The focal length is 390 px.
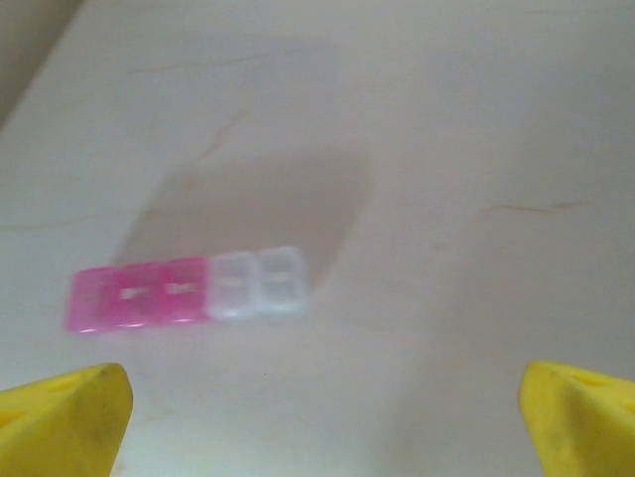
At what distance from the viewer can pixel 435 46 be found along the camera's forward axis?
35.0 cm

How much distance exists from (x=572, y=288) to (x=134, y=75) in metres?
0.396

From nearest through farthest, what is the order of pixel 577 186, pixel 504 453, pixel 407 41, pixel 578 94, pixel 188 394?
pixel 504 453
pixel 188 394
pixel 577 186
pixel 578 94
pixel 407 41

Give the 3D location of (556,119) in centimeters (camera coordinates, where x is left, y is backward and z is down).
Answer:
(-18.8, -30.5, -9.3)

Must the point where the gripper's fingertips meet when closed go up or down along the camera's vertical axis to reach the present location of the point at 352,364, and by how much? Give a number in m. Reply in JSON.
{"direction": "down", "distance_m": 0.040}

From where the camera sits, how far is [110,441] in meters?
0.087

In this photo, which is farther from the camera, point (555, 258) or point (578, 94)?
point (578, 94)

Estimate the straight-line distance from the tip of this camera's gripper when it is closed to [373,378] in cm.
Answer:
14.7

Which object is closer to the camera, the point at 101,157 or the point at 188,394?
the point at 188,394

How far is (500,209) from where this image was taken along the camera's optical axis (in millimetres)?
274

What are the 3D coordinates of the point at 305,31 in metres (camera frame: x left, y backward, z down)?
(0.012, -0.370, -0.197)

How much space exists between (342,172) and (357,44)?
144 millimetres

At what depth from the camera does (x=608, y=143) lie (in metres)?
0.292

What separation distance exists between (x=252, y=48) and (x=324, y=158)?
5.82 inches

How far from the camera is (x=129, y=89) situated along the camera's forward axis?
0.350 metres

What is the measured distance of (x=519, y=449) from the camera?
0.682 feet

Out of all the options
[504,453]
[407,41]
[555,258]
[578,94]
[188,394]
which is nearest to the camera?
[504,453]

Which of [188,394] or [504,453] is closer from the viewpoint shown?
[504,453]

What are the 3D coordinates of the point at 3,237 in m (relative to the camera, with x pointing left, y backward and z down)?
(0.233, -0.286, -0.001)

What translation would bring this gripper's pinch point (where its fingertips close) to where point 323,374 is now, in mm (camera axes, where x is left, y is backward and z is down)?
(-2, -138, 46)

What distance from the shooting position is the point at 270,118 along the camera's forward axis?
324 mm

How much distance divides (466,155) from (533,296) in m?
0.114

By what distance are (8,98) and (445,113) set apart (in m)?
0.389

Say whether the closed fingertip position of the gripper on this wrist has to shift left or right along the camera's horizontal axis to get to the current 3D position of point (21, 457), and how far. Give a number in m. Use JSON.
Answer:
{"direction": "left", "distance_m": 0.050}

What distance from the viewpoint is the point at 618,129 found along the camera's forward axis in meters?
0.297

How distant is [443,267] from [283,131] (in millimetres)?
164

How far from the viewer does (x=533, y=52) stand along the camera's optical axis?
0.339m
